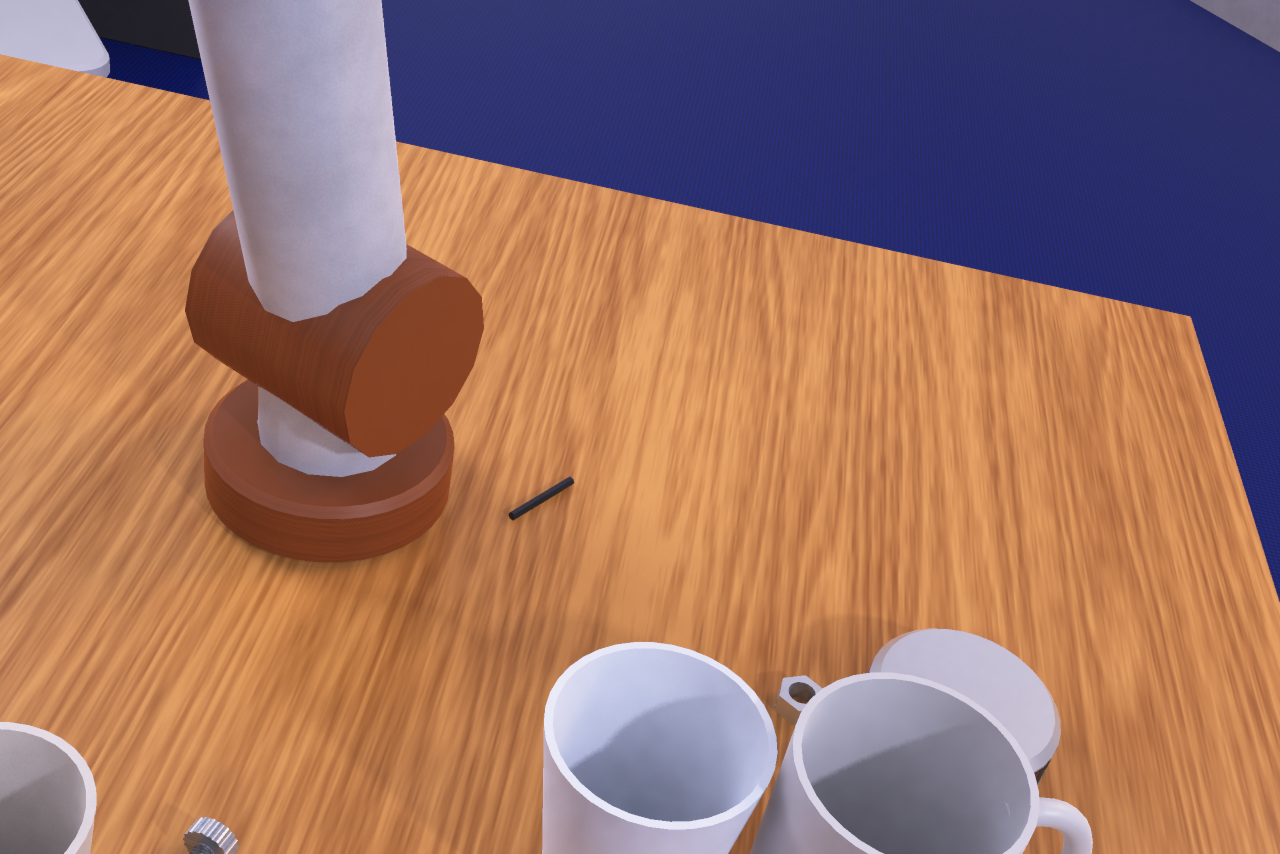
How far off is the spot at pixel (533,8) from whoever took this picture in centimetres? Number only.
334.6
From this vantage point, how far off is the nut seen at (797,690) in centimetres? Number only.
65.3
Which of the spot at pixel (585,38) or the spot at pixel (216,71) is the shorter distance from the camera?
spot at pixel (216,71)
